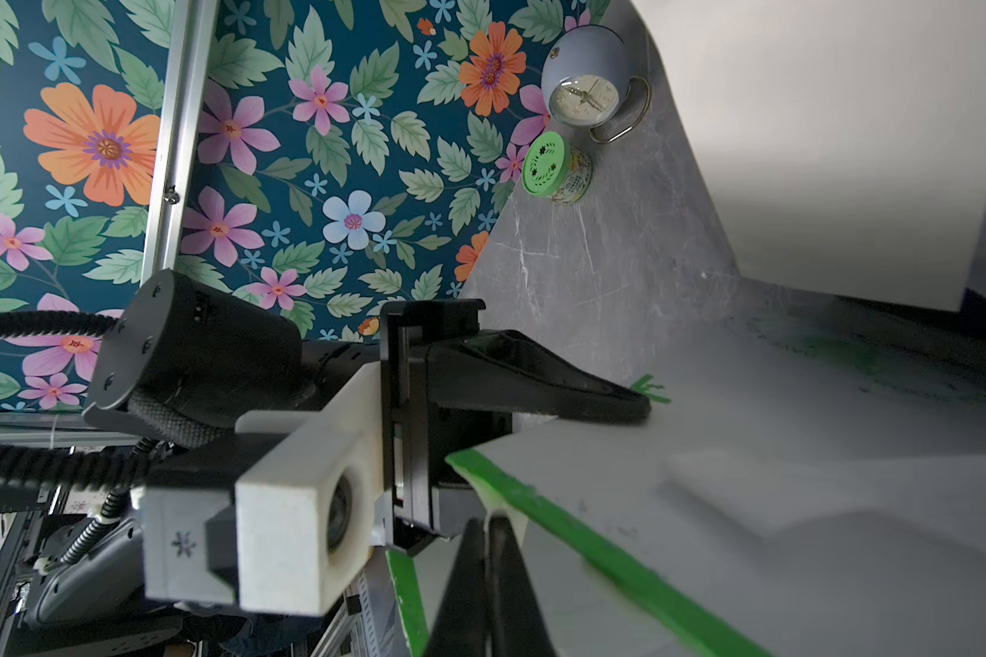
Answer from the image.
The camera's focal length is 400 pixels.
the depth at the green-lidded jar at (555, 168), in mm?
444mm from the camera.
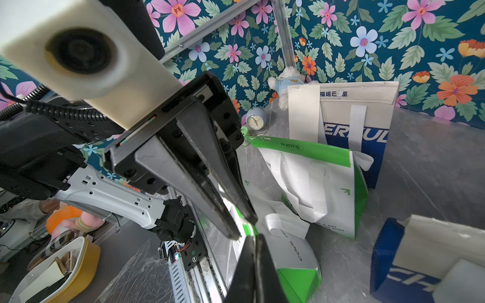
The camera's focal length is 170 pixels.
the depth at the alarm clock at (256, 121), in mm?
696mm from the camera.
